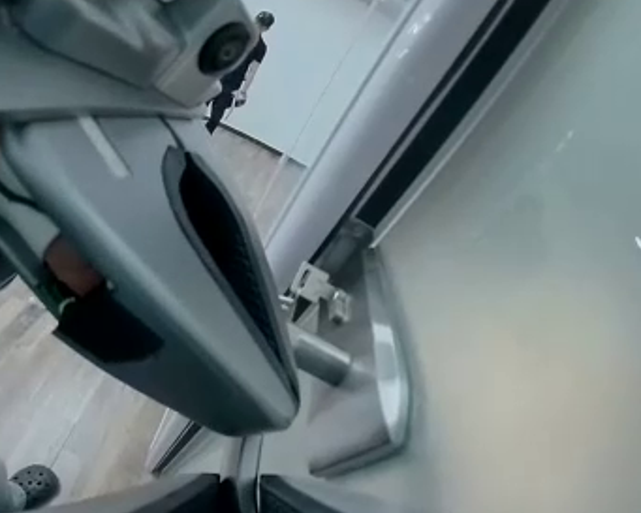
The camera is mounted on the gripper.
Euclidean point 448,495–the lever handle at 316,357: 9.8 cm
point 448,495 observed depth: 8.9 cm
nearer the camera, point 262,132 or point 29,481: point 29,481
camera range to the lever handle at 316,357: 16.2 cm
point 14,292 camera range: 79.7 cm
